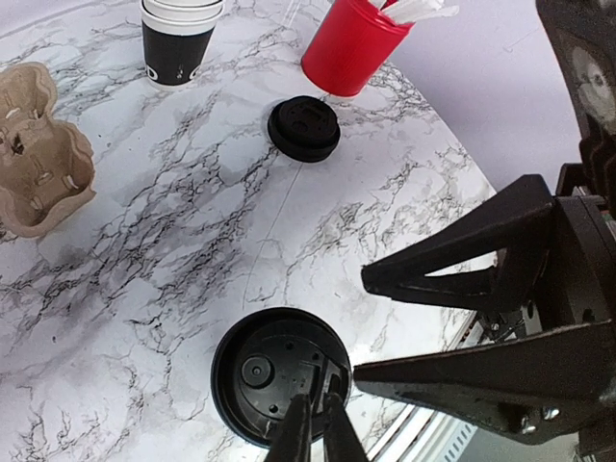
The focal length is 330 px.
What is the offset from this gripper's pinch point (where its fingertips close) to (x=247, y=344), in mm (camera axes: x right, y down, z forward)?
(-37, 5, 75)

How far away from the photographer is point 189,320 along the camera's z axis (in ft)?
0.877

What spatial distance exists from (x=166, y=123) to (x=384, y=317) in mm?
326

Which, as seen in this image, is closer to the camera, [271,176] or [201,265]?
[201,265]

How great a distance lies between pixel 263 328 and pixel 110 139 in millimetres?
269

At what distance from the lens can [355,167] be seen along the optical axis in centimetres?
41.0

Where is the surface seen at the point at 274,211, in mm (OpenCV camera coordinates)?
(-41, -27, 340)

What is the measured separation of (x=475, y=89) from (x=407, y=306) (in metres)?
0.444

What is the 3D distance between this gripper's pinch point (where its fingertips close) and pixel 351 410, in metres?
0.241

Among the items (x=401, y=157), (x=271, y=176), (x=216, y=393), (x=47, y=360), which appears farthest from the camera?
(x=401, y=157)

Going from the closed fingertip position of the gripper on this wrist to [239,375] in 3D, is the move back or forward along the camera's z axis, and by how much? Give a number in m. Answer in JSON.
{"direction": "forward", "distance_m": 0.068}

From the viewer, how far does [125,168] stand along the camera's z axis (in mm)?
286

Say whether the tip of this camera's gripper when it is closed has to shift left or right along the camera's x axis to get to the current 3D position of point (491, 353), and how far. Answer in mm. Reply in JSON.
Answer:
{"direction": "right", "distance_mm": 47}

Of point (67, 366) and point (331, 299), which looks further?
point (331, 299)

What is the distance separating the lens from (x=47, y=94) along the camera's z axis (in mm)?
229

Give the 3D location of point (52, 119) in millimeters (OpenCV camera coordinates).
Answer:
(-249, -112, 226)

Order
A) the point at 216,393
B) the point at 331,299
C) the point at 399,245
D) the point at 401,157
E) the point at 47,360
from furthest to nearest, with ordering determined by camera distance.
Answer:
the point at 401,157, the point at 399,245, the point at 331,299, the point at 47,360, the point at 216,393

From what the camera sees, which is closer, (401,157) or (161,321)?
(161,321)

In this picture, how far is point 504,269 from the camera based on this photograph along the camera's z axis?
11.1cm

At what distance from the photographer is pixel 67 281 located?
0.230m

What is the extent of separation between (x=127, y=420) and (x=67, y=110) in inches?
12.85

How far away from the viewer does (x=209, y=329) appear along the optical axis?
0.893 ft

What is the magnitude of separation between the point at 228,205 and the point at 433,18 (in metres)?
0.536

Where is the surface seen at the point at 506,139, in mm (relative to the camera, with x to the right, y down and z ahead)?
(369, -188, 529)

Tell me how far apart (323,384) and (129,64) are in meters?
0.413

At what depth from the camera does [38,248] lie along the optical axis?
0.225 metres

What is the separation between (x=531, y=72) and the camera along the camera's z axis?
431 millimetres
